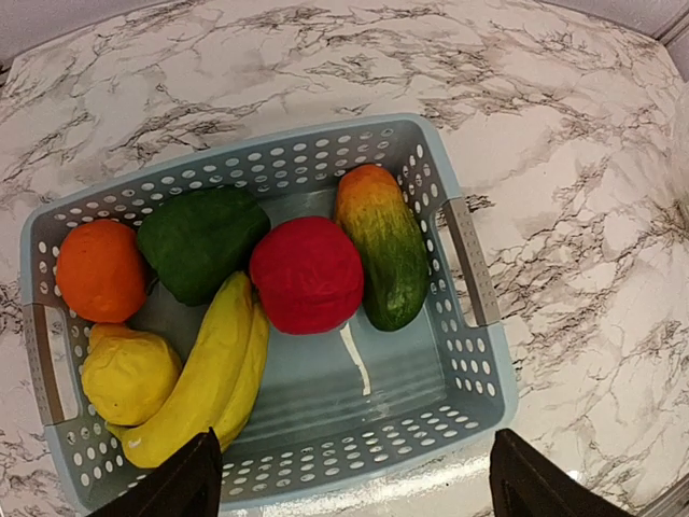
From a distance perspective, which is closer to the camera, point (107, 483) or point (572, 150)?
point (107, 483)

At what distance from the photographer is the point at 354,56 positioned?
329 millimetres

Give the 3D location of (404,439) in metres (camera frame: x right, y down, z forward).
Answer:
(0.034, 0.111, 0.212)

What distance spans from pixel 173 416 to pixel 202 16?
40.2cm

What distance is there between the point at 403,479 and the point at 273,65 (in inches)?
15.47

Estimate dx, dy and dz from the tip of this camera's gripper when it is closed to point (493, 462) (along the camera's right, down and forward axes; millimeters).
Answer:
(40, 4, -4)

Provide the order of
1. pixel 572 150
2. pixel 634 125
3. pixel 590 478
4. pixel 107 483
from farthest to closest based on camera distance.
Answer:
1. pixel 634 125
2. pixel 572 150
3. pixel 590 478
4. pixel 107 483

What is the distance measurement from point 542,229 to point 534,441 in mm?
196

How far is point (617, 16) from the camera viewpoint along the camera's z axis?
0.428 m

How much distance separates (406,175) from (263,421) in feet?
0.702

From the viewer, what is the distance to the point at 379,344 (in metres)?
0.272

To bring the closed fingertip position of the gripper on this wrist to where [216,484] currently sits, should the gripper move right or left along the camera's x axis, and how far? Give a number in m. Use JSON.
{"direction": "left", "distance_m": 0.040}

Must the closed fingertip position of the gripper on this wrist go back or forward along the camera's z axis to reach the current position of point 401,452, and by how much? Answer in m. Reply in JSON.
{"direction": "forward", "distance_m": 0.102}

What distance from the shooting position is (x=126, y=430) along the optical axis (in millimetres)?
197

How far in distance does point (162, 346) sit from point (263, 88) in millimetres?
244

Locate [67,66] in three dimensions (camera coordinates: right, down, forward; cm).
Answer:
(-33.8, -23.7, 29.5)

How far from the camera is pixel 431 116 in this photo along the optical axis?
0.323m

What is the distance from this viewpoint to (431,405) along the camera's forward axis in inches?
10.32

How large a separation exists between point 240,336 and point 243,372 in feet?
0.100

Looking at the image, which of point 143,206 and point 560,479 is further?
point 143,206

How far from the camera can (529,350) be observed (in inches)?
11.35

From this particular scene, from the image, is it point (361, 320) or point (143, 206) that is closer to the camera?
point (143, 206)

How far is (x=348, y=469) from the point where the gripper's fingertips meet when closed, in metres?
0.116

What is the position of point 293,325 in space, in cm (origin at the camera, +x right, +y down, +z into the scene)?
(-3.4, 3.5, 20.9)

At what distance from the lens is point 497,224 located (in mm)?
308

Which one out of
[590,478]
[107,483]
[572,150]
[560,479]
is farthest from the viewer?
[572,150]

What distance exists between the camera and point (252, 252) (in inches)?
8.83
